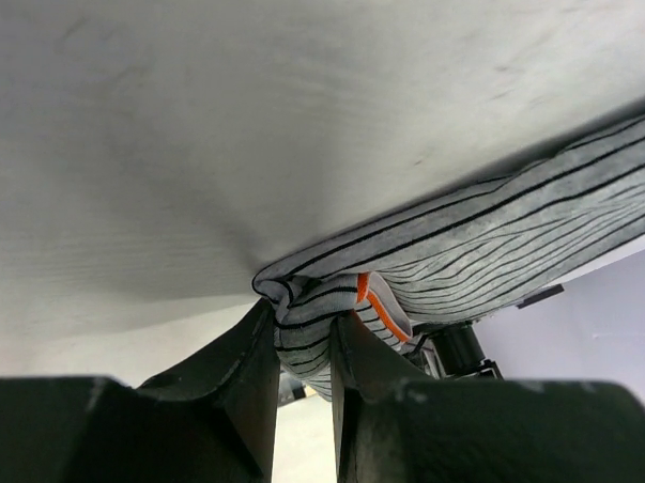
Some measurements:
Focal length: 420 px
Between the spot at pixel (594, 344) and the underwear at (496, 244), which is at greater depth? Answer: spot at pixel (594, 344)
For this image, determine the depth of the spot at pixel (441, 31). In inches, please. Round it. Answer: 2
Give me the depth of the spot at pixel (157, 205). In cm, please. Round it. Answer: 8
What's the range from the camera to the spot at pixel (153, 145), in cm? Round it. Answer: 6
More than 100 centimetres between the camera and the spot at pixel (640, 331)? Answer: No
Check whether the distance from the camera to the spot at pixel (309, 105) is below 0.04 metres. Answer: No
